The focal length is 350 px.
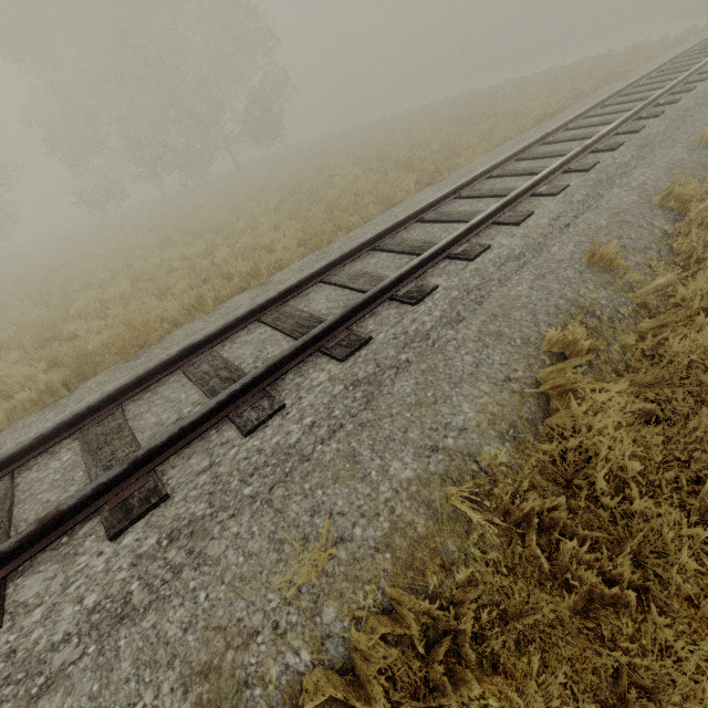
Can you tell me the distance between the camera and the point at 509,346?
3.52 meters

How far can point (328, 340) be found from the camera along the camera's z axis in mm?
4094

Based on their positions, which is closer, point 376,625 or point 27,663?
point 376,625

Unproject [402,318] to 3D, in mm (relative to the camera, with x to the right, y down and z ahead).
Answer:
(569, -425, 4184)

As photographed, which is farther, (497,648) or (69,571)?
(69,571)

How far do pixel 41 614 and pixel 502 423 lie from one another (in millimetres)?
3629

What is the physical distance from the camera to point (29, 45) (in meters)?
20.9

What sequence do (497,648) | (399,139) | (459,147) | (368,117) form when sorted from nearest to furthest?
(497,648) < (459,147) < (399,139) < (368,117)

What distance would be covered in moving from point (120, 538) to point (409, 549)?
2.23m

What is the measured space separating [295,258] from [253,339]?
381 cm

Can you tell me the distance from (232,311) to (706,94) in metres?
12.4

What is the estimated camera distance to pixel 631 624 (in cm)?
209

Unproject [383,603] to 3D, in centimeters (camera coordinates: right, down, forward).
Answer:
(19, 158, 224)

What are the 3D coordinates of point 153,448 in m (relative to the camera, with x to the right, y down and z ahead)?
(-1.80, 0.85, 3.17)

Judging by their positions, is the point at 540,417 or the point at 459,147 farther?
the point at 459,147

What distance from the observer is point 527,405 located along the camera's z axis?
10.0ft

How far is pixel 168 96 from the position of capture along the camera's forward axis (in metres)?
27.0

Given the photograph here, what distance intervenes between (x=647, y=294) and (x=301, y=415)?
404 centimetres

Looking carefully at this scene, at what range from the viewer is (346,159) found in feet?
56.5

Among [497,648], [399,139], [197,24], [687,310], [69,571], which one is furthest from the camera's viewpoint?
[197,24]

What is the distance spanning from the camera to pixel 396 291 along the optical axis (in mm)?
4609
